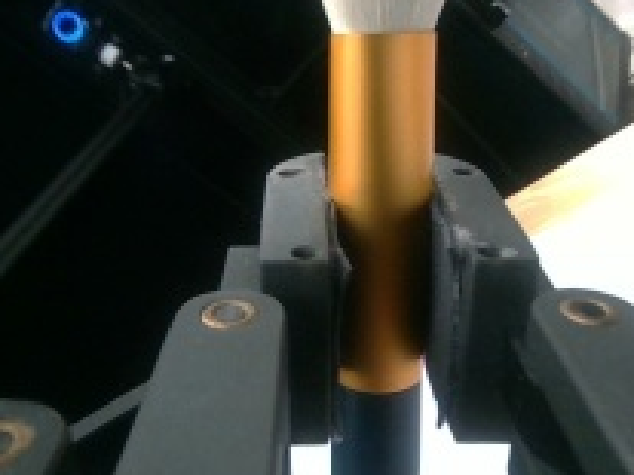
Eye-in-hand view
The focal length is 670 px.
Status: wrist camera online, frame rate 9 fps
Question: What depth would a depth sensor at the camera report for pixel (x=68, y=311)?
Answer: Approximately 120.9 centimetres

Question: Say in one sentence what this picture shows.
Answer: My dark gripper fingers are closed around an upright brush with an orange-gold and black handle, against a mostly dark background.

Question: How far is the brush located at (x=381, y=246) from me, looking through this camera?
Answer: Approximately 9.6 centimetres

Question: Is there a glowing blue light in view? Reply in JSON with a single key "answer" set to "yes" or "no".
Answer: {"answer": "yes"}

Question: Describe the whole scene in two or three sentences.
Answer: Two dark grey gripper fingers hold an upright brush by its orange-gold metallic section, with pale bristles just showing at the top and a black part below. The background is mostly black, with a glowing blue ring of light at the upper left. On the right there is a bright white area with a tan edge, and a greyish translucent-looking shape above it.

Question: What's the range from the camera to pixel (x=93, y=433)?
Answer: Approximately 6.7 centimetres

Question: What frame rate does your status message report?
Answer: 9 fps

